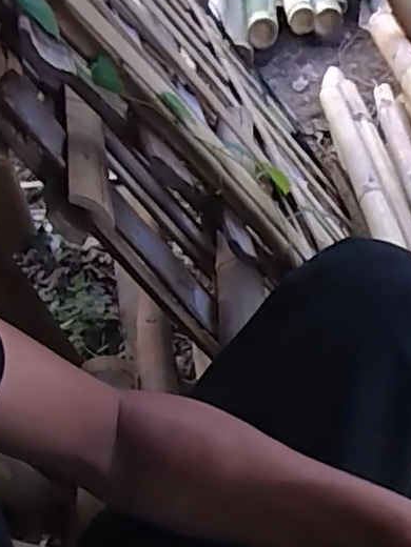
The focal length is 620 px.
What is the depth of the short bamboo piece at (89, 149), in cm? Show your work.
Opposite edges: (76, 94), (93, 220)
Real size ≈ 11.3 cm
Size in the image = √((93 − 76)² + (220 − 94)²) = 127 px
Depth = focal length × real size ÷ size in the image = 620 × 11.3 ÷ 127 = 55.2 cm
